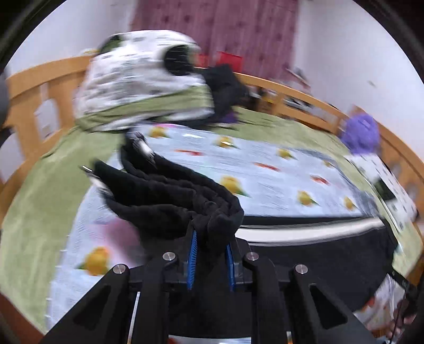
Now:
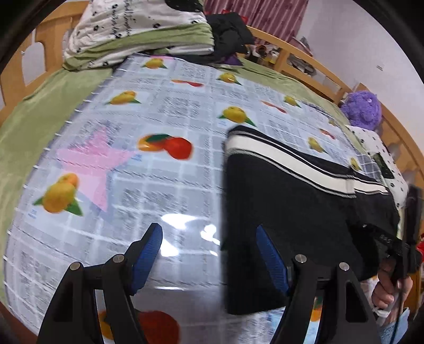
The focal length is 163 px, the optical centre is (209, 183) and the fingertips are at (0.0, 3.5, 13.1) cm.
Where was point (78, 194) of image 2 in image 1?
[112, 263]
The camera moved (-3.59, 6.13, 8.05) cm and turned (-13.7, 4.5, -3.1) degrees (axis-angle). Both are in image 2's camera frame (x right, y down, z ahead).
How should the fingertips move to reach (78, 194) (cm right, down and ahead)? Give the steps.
Same point in image 1: (112, 263)
Lens distortion: too large to triangulate
Depth by eye ≈ 14.9 cm
Right of the camera ≈ -15.7 cm
Down from the camera ≈ 1.3 cm
From the fingertips = (right, down, depth) - fingertips = (-15.7, 1.3, 14.9) - (0.0, 3.5, 13.1) = (-15.7, -2.2, 1.8) cm
Between the fingers? no
